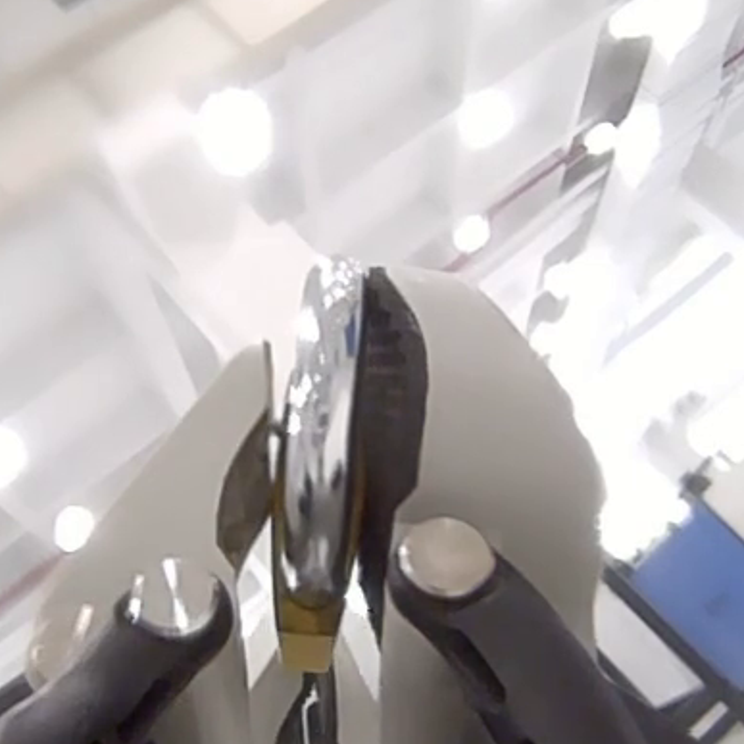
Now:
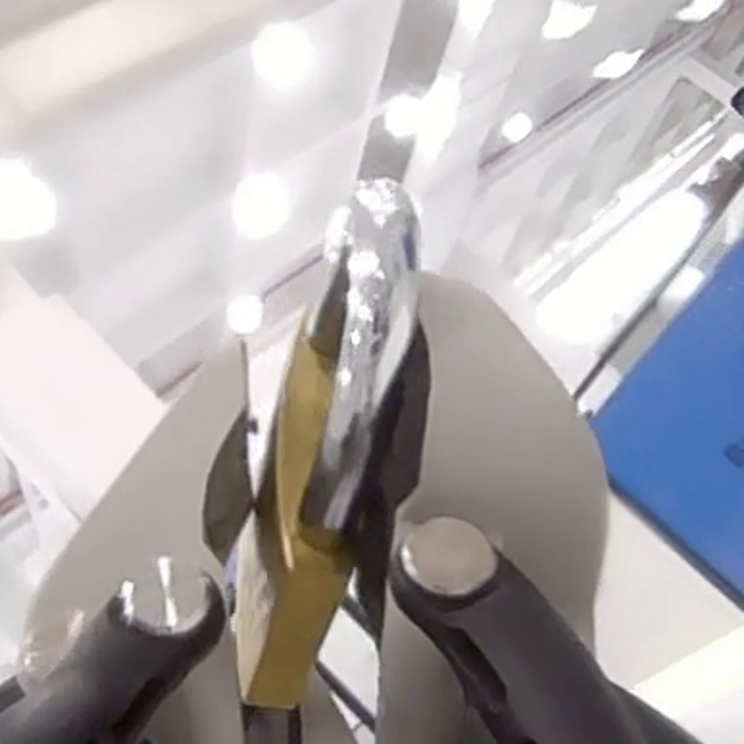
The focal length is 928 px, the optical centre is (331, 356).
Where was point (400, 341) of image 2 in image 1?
moved
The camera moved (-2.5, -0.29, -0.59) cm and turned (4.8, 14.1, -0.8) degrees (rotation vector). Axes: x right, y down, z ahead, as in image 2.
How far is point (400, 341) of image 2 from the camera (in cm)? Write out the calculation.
Same point in image 1: it moved, so can't triangulate
Estimated depth ≈ 11.5 cm
